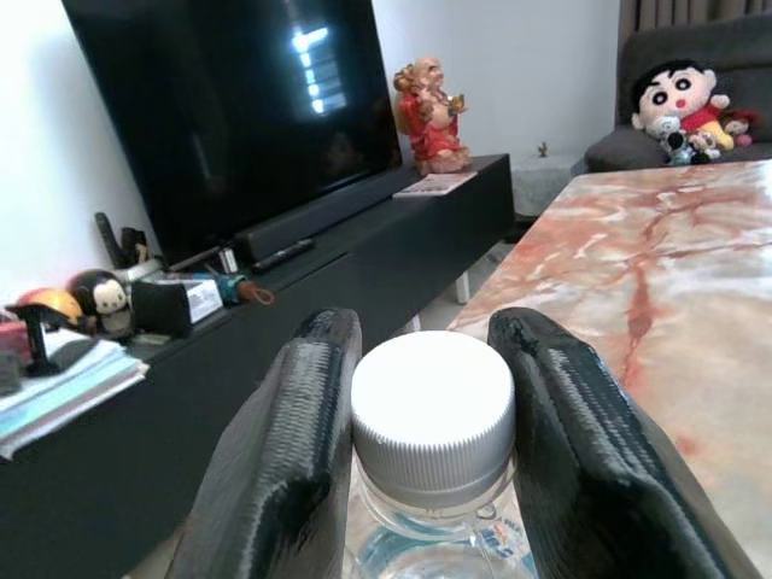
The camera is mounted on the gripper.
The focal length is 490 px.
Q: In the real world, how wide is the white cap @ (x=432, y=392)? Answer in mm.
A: ~25 millimeters
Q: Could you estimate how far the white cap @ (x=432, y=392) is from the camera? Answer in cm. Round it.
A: ~8 centimeters
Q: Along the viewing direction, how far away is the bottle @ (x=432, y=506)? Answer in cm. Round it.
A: ~7 centimeters
